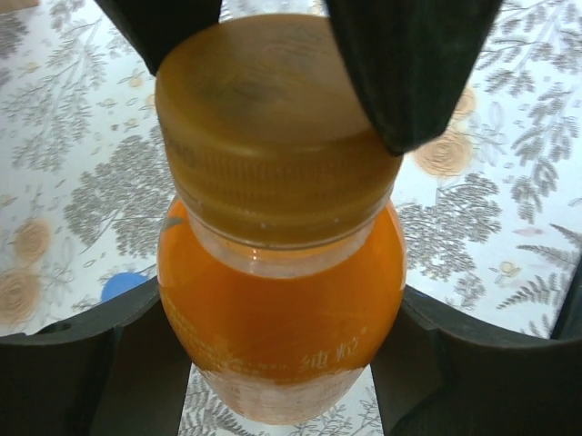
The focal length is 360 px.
- quick check: the spot at pixel 452,193 or the spot at pixel 257,390 closer to cam?
- the spot at pixel 257,390
- The spot at pixel 73,375 further away than the spot at pixel 221,380? Answer yes or no.
- no
- farther from camera: the spot at pixel 45,28 or the spot at pixel 476,224?
- the spot at pixel 45,28
- What is the distance between the camera and the spot at pixel 235,413, in millimeters?
- 227 mm
